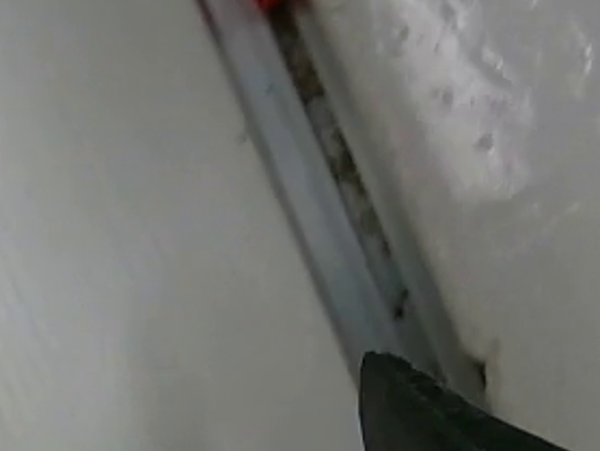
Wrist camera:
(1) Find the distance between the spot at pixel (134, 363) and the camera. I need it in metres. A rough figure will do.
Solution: 0.24
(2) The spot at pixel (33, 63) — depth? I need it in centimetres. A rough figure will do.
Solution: 24
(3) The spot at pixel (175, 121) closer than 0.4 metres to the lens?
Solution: Yes.
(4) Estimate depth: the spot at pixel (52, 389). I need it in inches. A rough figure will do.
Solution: 9
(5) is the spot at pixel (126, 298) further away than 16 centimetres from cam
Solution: Yes.
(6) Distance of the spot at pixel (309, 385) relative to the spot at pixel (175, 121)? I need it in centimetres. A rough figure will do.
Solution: 9
